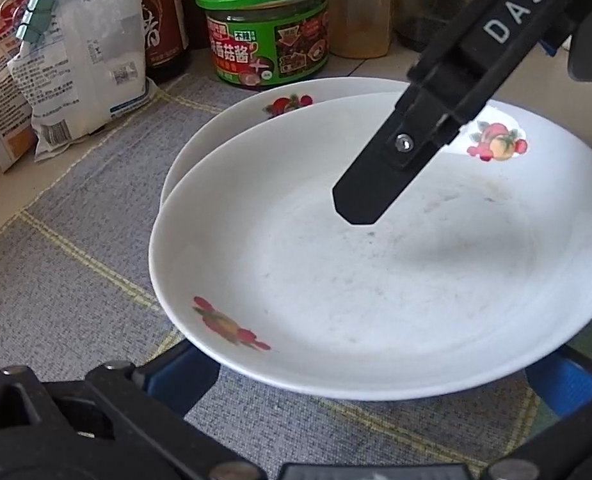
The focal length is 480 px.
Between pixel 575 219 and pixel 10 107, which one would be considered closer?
pixel 575 219

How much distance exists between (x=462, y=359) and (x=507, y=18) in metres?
0.098

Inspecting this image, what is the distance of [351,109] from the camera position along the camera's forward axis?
0.224m

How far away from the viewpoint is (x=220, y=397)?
199 mm

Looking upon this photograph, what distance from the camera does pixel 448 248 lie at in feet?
0.578

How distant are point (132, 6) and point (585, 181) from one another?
313 millimetres

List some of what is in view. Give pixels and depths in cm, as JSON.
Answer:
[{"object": "green-lidded jar", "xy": [265, 22], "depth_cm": 31.4}, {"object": "grey checked mat", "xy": [60, 278], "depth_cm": 25.2}]

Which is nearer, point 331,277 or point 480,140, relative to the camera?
point 331,277

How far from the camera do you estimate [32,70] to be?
0.947ft

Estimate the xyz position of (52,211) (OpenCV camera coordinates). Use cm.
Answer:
(-16.4, -1.7, 28.9)

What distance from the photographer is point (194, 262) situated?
0.170 metres

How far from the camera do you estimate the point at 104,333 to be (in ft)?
0.741

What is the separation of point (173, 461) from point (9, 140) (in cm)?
34.3

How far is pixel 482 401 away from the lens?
0.601ft

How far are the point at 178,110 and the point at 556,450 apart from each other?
341mm

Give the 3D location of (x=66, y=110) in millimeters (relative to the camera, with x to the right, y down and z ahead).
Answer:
(-173, -92, 315)

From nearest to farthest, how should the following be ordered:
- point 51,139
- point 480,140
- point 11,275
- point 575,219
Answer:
point 575,219, point 480,140, point 11,275, point 51,139

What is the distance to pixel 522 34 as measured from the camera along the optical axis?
0.315 ft
